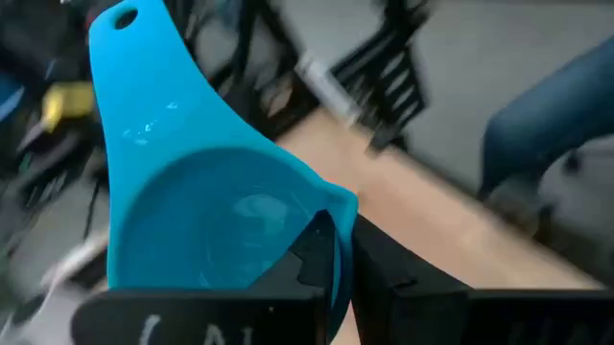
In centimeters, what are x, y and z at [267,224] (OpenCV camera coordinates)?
(-1.8, 2.1, 13.3)

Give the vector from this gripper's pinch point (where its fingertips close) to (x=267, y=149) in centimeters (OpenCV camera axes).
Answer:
(-2.6, -2.9, 0.7)

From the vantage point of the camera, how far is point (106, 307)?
0.036 meters

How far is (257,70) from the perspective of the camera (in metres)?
0.557

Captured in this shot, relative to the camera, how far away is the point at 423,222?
36.1cm

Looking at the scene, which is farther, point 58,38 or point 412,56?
point 412,56

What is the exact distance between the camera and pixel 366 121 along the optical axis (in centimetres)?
52.9

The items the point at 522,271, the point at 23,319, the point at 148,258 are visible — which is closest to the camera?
the point at 148,258

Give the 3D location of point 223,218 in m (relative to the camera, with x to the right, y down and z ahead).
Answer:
(-0.038, 0.019, 0.137)

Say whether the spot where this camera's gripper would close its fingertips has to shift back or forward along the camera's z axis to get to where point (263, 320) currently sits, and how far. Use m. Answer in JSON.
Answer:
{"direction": "back", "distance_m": 0.073}

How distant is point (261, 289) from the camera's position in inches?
2.26

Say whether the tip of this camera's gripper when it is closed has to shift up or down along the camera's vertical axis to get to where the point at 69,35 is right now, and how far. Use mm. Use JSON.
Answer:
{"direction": "up", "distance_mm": 177}

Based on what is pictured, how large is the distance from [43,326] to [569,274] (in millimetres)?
716

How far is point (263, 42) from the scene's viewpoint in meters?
0.535

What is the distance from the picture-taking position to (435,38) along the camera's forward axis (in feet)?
6.586

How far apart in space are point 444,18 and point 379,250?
8.182ft

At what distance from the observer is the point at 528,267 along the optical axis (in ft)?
0.931

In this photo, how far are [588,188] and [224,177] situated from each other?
4.190 ft

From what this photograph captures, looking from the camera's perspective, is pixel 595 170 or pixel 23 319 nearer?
pixel 23 319

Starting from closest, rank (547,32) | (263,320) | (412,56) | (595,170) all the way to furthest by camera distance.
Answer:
(263,320) → (412,56) → (595,170) → (547,32)

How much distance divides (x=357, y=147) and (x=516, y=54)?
1.563m

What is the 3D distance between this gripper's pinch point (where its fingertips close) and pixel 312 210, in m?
0.016

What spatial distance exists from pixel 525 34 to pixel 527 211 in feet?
6.024

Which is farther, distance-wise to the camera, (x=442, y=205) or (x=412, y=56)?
(x=412, y=56)

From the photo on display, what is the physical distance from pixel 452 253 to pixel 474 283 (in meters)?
0.036

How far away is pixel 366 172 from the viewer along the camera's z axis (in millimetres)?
453

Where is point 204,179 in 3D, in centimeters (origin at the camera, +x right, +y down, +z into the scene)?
(-4.4, 0.2, 13.2)
